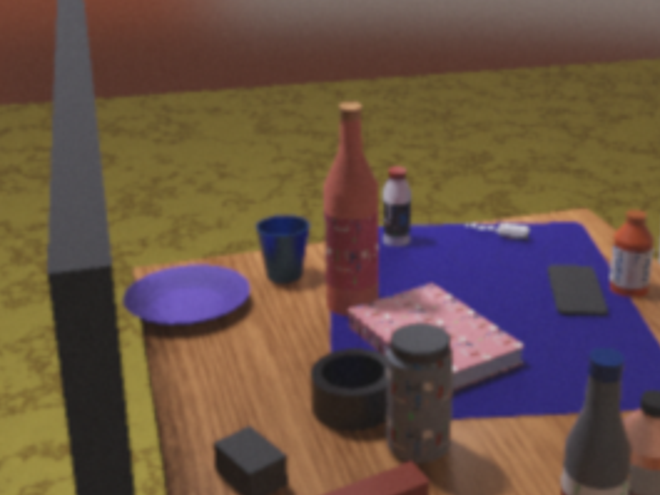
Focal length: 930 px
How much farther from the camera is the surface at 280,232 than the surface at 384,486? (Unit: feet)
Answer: 1.8 feet
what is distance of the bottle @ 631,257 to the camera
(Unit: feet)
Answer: 4.4 feet
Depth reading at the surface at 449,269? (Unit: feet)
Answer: 4.8 feet
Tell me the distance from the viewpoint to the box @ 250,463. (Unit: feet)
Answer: 3.3 feet
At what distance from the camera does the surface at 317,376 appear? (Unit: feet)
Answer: 3.7 feet
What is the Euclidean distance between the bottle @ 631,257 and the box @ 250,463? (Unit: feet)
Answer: 2.2 feet
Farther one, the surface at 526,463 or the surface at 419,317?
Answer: the surface at 419,317
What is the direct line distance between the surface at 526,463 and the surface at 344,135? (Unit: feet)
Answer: 1.6 feet
